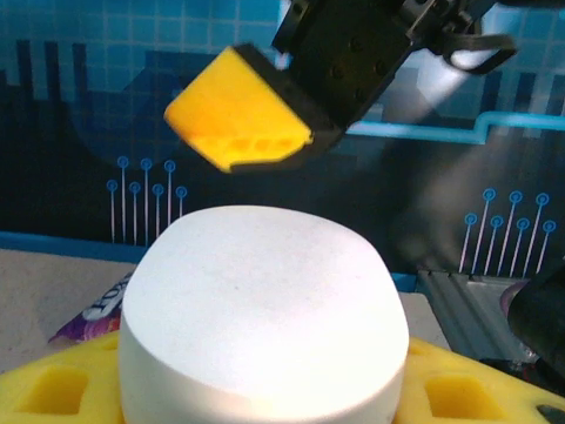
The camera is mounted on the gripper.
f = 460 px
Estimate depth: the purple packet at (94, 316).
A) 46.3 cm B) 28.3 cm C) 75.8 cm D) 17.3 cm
A
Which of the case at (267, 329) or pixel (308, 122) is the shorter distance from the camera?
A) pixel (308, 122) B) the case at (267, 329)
B
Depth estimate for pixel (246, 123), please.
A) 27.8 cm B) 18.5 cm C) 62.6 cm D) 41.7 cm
B
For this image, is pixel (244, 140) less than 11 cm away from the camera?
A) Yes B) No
B
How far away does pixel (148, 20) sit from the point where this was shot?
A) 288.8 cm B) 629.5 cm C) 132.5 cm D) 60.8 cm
D
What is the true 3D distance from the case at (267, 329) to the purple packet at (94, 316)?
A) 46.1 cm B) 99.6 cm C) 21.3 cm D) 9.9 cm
A
